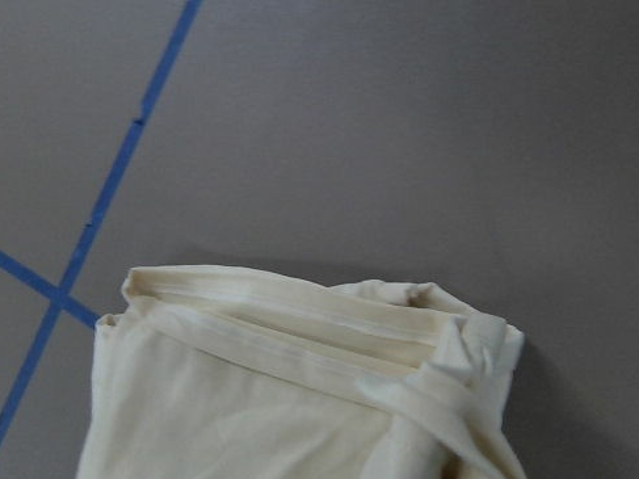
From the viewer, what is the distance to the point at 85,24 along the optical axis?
1.306ft

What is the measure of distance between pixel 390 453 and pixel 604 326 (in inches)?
5.72

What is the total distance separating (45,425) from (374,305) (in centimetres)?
24.2

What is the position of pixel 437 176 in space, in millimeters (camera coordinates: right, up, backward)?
(63, 34, -322)

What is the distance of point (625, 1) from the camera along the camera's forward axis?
29.8 centimetres

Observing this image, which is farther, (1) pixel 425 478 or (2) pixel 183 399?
(2) pixel 183 399

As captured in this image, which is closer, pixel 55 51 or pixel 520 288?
pixel 520 288

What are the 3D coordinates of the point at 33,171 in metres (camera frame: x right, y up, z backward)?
(-0.188, 0.045, -0.407)

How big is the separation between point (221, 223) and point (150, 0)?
0.15 metres

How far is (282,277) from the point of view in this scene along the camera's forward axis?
0.32m

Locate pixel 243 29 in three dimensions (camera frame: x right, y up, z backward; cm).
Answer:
(-4.5, 12.5, -36.1)

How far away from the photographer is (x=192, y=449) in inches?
12.50

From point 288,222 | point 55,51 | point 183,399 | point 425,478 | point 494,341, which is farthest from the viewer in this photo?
point 55,51

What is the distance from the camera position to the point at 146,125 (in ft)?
1.25

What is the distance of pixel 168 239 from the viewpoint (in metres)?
0.37

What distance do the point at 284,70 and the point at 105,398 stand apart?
0.21 m

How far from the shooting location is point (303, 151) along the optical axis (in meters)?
0.35

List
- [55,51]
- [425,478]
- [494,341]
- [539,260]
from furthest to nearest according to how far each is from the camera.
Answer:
1. [55,51]
2. [539,260]
3. [494,341]
4. [425,478]

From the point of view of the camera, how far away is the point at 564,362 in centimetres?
29.9

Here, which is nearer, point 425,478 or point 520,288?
point 425,478

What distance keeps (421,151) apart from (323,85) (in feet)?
0.23

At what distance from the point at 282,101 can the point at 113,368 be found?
0.587 feet

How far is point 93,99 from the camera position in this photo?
39.3cm
